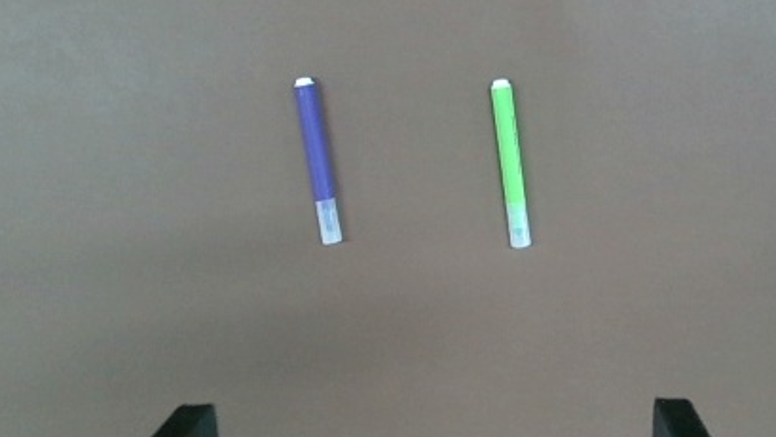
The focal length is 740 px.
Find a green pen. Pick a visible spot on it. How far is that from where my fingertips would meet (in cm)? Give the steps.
Where the fingertips would meet: at (439, 415), depth ≈ 16.4 cm
Green pen: at (513, 162), depth ≈ 57.8 cm
Forward = object depth − fingertip depth = 57.8 − 16.4 = 41.4 cm
Right of the fingertips ≈ 3.2 cm
Down from the fingertips ≈ -4.3 cm
Total distance = √(forward² + right² + down²) = √(41.4² + 3.2² + (-4.3)²) = 41.7 cm
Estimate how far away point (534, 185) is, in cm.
58.4
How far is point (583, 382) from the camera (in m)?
0.594
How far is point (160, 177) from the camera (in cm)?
59.1
